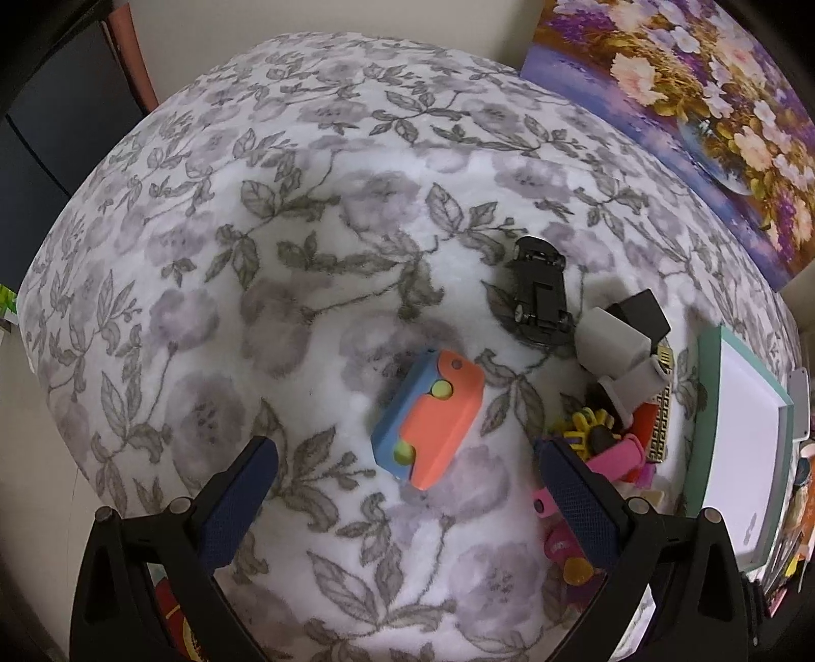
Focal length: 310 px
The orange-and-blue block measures 41 millimetres across.
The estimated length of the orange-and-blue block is 68 millimetres.
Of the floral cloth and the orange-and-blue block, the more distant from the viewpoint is the floral cloth.
